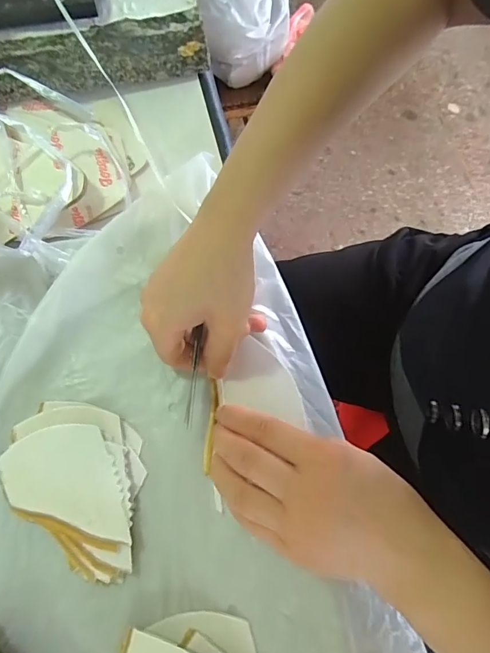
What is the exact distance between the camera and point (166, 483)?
295 millimetres

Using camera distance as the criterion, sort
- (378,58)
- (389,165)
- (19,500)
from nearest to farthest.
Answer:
(378,58)
(19,500)
(389,165)

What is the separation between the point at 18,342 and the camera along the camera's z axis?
292 mm

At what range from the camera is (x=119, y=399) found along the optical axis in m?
0.303

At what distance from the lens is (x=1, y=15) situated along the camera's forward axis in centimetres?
35.4

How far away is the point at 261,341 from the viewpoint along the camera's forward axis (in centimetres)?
32.0

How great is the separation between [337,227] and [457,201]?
0.349 m

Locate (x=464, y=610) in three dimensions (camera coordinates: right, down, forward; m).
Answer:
(0.109, 0.144, 0.257)

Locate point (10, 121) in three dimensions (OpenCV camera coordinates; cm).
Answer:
(-19.8, -17.3, 32.0)

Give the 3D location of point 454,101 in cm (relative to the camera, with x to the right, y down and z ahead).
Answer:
(63.6, -70.9, 138.8)

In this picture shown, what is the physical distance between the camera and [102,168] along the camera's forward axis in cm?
35.2

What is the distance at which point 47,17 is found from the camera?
1.170 ft

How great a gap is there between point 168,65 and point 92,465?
35.2 cm

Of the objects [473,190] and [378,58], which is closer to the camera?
[378,58]

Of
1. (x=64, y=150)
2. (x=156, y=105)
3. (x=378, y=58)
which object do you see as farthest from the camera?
(x=156, y=105)

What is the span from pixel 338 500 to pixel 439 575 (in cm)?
6.2

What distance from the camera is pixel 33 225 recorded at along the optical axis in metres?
0.317

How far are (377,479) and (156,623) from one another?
0.159 metres

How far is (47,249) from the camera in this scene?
1.004ft

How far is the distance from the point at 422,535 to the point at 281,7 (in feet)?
2.291

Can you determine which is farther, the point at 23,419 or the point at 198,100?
the point at 198,100

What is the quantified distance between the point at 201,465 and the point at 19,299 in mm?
181

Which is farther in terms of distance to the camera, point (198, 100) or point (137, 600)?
point (198, 100)
